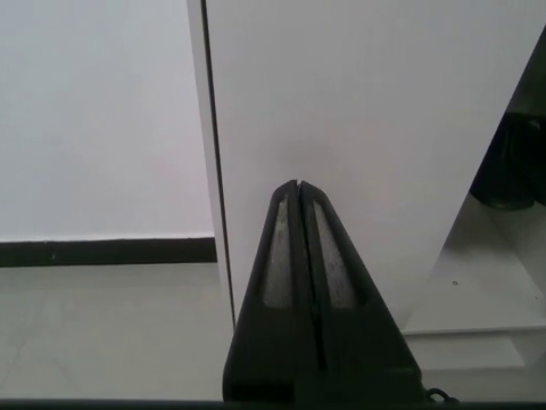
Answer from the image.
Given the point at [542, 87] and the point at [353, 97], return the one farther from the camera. Of the point at [542, 87] and the point at [353, 97], the one sitting further away is the point at [542, 87].
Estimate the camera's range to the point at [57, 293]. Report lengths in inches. The point at [57, 293] lies at roughly 31.6 inches from the camera.
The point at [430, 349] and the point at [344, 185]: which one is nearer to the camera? In the depth comparison of the point at [430, 349] and the point at [344, 185], the closer one is the point at [344, 185].
